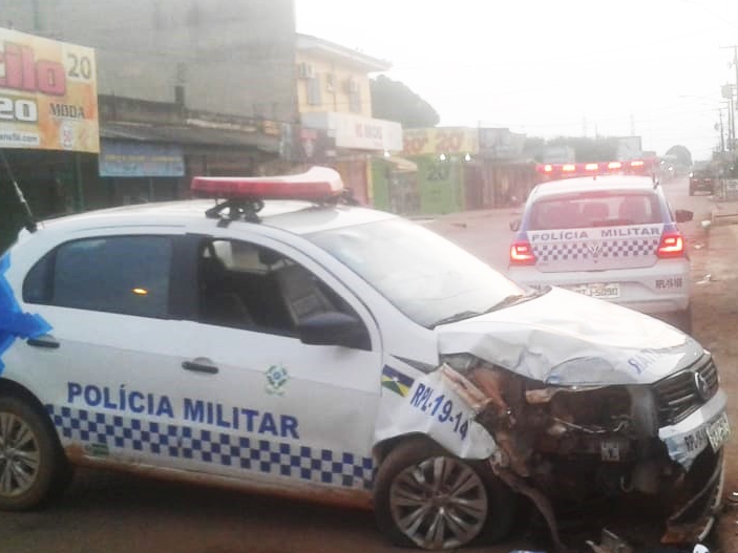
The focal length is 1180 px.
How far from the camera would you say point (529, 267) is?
11.0m

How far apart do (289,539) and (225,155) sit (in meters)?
26.2

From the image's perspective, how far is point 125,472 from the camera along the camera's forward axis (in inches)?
258

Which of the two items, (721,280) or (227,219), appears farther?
(721,280)

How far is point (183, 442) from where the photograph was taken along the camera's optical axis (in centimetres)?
624

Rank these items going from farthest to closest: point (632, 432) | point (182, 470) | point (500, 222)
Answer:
1. point (500, 222)
2. point (182, 470)
3. point (632, 432)

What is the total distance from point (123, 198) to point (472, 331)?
24482mm

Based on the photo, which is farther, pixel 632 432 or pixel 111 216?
pixel 111 216

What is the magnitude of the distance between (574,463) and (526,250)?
573 cm

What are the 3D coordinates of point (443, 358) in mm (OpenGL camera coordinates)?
(356, -391, -5613)

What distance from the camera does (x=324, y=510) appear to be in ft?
21.5

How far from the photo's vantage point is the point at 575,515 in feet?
19.4

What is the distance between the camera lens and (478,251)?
26843 millimetres

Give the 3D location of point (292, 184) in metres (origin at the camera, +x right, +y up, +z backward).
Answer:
(-0.43, 0.52, -6.69)

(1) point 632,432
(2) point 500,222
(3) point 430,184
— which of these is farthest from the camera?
(3) point 430,184

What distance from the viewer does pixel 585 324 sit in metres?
5.97

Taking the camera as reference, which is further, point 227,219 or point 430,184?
point 430,184

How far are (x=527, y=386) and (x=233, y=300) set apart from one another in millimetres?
1746

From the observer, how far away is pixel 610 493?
5562 millimetres

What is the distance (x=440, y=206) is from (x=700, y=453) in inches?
2436

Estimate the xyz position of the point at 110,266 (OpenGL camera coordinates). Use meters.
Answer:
(-1.43, 0.06, -6.71)

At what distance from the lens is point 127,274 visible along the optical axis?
6640 mm

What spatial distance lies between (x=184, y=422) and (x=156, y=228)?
1.13m
